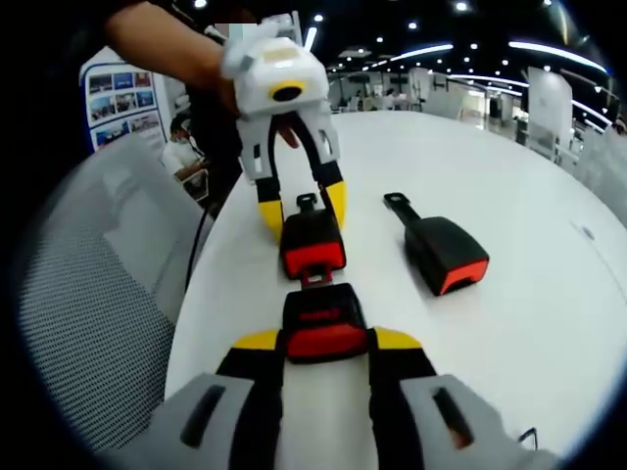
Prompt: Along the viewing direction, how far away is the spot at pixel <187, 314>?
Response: approx. 15.0 cm

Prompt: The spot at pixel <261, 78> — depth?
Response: approx. 9.7 cm

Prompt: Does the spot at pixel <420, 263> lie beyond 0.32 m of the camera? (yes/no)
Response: no

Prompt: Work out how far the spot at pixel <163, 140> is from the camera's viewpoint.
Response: approx. 136.6 cm

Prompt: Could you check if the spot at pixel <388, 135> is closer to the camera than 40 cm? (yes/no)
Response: no

